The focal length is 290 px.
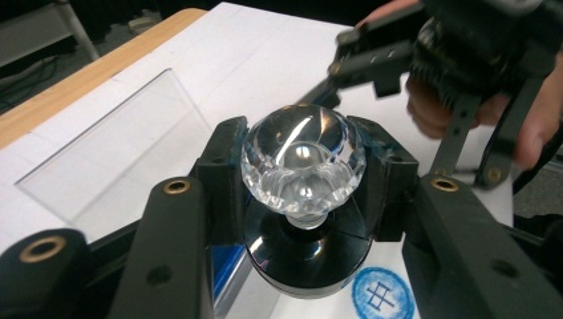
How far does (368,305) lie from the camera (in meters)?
0.20

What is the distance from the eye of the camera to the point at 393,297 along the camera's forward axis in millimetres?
207

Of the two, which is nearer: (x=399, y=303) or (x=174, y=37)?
(x=399, y=303)

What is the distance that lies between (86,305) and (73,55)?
83.79 inches

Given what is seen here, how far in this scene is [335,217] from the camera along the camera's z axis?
0.11 meters

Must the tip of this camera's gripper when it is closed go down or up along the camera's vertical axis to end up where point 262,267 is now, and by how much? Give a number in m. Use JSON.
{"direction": "down", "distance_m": 0.042}

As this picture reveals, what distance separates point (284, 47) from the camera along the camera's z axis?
1.455 feet

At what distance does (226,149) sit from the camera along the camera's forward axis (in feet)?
0.28

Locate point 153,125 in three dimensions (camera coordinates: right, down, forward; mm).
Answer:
(-108, -29, 241)

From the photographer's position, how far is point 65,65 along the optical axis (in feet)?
5.35

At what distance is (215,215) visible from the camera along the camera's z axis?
0.09 metres

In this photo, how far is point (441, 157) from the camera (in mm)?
147

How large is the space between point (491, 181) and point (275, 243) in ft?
0.35

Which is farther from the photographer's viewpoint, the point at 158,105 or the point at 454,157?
the point at 158,105

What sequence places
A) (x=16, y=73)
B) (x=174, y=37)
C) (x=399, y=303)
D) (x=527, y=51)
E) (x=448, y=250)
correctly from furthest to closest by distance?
(x=16, y=73)
(x=174, y=37)
(x=399, y=303)
(x=527, y=51)
(x=448, y=250)

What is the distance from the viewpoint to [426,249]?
71 mm

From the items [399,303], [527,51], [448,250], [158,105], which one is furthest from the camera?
[158,105]

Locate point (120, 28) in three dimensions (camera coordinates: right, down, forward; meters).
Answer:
(-1.098, -0.891, 1.939)

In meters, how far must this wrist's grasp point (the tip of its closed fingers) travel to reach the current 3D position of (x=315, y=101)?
0.08

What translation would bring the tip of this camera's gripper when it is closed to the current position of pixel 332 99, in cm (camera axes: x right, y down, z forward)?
(2.8, -3.5, 7.9)

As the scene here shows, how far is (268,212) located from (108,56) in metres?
0.50

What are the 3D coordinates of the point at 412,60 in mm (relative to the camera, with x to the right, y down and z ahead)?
(76, -58, 167)

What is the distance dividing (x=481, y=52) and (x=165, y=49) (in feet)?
1.41

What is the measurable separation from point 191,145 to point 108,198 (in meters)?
0.09

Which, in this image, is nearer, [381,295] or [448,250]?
[448,250]

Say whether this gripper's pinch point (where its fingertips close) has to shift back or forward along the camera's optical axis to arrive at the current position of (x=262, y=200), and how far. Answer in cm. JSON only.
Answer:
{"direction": "back", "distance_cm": 2.8}

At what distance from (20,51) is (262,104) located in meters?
1.58
